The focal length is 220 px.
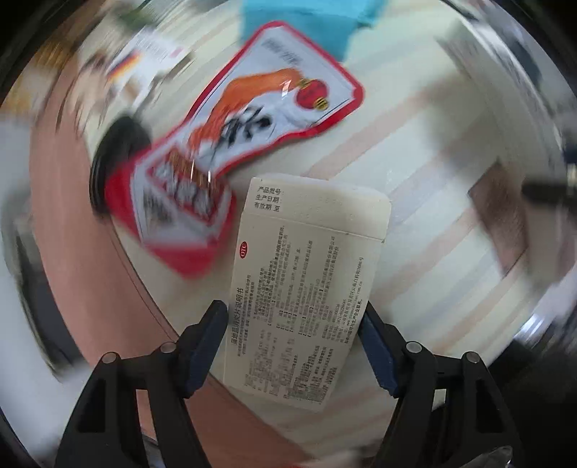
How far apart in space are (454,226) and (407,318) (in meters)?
0.067

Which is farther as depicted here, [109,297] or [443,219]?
[109,297]

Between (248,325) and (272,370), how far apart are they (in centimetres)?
3.4

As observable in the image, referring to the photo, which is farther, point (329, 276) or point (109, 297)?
point (109, 297)

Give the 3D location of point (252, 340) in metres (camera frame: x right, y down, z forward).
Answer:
(-0.021, 0.056, 0.117)

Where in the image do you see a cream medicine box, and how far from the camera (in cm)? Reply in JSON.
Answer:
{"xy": [307, 284], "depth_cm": 11.0}

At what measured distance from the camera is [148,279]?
0.151 metres

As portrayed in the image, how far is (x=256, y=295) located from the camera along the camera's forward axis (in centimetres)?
11.4

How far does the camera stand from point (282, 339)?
114 millimetres

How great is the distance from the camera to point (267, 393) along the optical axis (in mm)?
117

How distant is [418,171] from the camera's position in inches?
4.54

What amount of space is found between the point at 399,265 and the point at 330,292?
4.9cm

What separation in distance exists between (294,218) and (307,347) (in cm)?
7.0

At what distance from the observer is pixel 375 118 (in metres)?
0.118

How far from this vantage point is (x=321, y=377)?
0.361 feet

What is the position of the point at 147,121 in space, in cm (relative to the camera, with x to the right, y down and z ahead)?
(-13.0, -11.3, 14.7)

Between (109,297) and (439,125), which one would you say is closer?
(439,125)

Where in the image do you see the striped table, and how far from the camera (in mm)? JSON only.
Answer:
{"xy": [414, 201], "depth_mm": 117}

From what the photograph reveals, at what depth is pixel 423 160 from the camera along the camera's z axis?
4.49 inches
